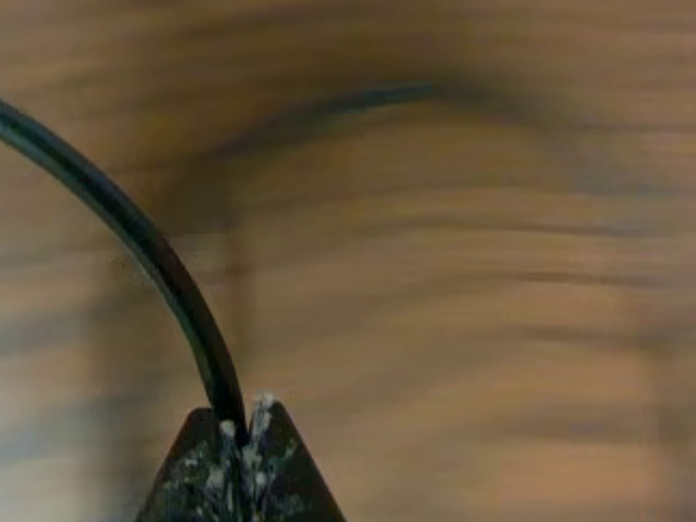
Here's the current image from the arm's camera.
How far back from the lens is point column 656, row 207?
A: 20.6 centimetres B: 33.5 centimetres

A

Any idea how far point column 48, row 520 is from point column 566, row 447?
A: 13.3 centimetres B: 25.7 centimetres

A

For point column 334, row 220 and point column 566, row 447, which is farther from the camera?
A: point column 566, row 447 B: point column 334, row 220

A

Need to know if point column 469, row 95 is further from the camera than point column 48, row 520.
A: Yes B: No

A

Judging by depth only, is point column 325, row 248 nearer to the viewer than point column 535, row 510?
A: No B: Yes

B

